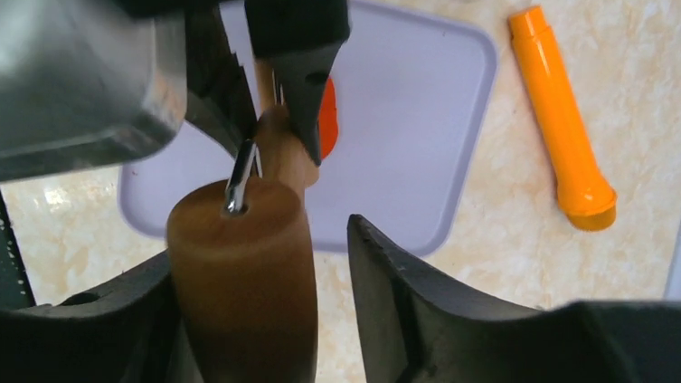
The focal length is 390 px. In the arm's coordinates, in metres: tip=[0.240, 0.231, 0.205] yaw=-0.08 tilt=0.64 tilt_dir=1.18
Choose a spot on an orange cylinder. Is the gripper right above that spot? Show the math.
Orange cylinder: pixel (586, 195)
Where the gripper would land: (238, 133)
Offset right in the image ~ 0.332 m
Offset up in the image ~ -0.062 m
Image right, in the arm's axes = (cos(yaw), sin(yaw)) = (cos(-0.08), sin(-0.08)) = (0.997, -0.080)
Image up, in the arm's axes = (-sin(yaw), cos(yaw)) = (0.080, 0.997)
Move = offset right * image right + offset up * image up = 0.332 * (0.997, -0.080) + (-0.062) * (0.080, 0.997) = (0.326, -0.088) m
New position = tip + move = (0.240, 0.231) + (0.326, -0.088) = (0.566, 0.143) m
Distance to move = sqrt(0.326**2 + (-0.088)**2) = 0.338 m
Lined up (within 0.02 m)? 0.338 >= 0.02, so no
